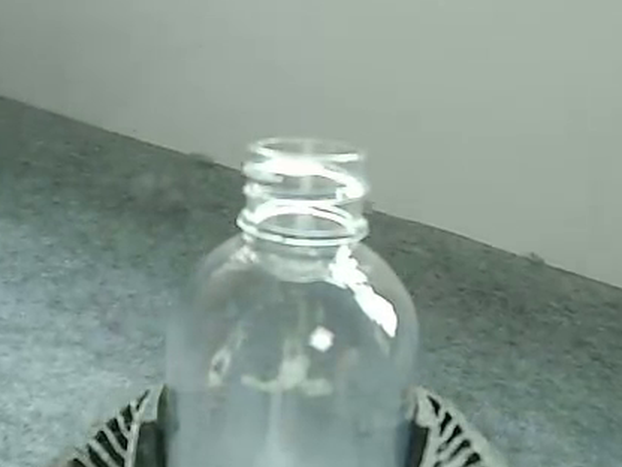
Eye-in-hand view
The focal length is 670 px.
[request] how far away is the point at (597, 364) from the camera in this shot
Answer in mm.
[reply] It's roughly 359 millimeters from the lens.
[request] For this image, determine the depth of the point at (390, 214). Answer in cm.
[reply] About 47.5 centimeters.
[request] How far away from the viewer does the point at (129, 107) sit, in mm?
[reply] It's roughly 519 millimeters from the lens.
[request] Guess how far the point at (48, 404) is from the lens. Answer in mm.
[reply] The point at (48, 404) sits about 268 millimeters away.
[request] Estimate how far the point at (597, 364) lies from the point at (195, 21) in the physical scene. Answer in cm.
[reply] roughly 33.4 centimeters
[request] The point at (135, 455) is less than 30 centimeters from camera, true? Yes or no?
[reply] Yes
